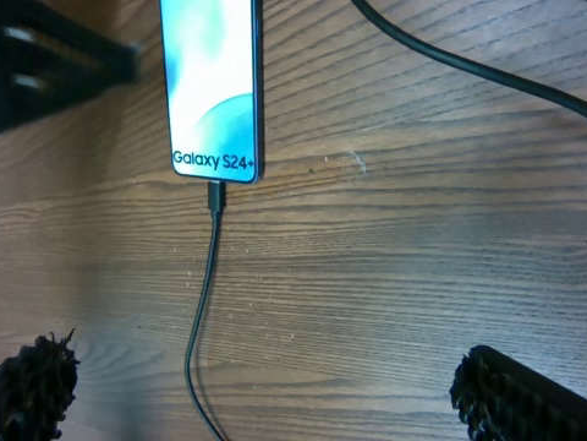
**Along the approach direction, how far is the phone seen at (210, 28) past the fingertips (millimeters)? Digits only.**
201

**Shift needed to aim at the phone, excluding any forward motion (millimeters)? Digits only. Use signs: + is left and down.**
(41, -76)

